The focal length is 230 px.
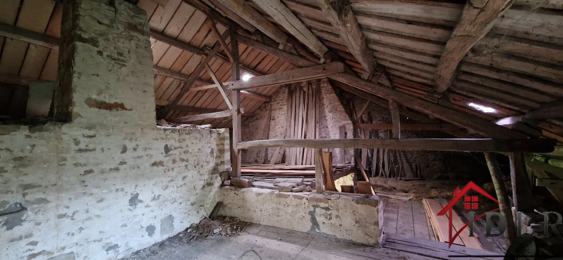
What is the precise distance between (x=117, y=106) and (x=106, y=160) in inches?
27.3

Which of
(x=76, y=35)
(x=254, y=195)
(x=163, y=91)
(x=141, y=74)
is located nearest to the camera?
(x=76, y=35)

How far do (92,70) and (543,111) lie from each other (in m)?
5.35

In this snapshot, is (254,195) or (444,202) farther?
(444,202)

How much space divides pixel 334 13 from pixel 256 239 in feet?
10.00

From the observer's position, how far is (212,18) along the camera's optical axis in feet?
15.4

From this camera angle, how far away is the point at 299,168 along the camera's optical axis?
18.9ft

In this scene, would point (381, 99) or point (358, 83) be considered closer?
point (358, 83)

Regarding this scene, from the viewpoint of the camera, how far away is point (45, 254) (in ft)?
7.77

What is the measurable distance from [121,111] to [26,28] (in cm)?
215

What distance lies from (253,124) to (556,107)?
24.9 ft

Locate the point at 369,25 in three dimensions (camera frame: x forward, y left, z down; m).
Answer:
(2.34, -0.90, -1.06)

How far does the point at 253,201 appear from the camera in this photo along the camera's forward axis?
12.8ft

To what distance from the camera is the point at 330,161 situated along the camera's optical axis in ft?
11.9

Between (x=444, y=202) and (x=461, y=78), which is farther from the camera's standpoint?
(x=444, y=202)

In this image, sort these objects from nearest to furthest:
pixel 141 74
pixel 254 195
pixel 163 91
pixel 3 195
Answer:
1. pixel 3 195
2. pixel 141 74
3. pixel 254 195
4. pixel 163 91

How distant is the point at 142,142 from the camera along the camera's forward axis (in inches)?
124

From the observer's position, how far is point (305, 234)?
3.43 m

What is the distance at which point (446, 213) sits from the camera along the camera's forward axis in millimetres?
4859

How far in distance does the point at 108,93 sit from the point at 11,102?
117 inches

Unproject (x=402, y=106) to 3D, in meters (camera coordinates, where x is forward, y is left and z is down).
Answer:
(7.24, -3.84, -0.75)

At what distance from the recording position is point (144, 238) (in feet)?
10.3

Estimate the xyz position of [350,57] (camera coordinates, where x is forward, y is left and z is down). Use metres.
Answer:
(4.12, -1.24, -1.30)
